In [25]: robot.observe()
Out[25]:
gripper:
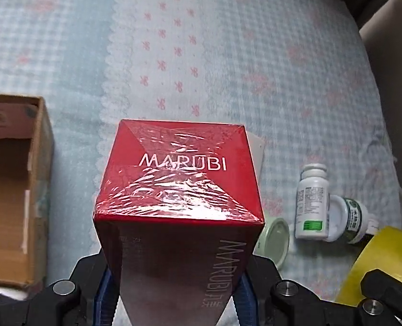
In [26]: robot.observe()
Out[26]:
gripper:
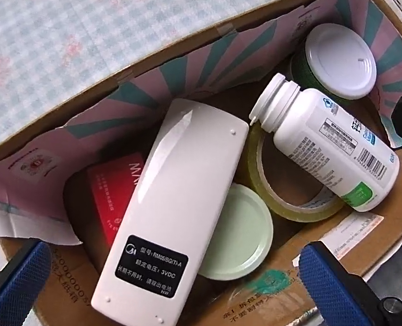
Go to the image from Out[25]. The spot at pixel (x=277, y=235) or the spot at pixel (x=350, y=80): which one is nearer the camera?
spot at pixel (x=277, y=235)
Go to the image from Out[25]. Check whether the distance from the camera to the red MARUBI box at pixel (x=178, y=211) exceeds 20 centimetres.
No
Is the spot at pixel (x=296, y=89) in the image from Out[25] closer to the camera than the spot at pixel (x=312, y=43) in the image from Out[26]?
No
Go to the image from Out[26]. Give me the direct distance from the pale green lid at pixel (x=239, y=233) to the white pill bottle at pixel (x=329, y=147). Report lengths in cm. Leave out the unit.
9
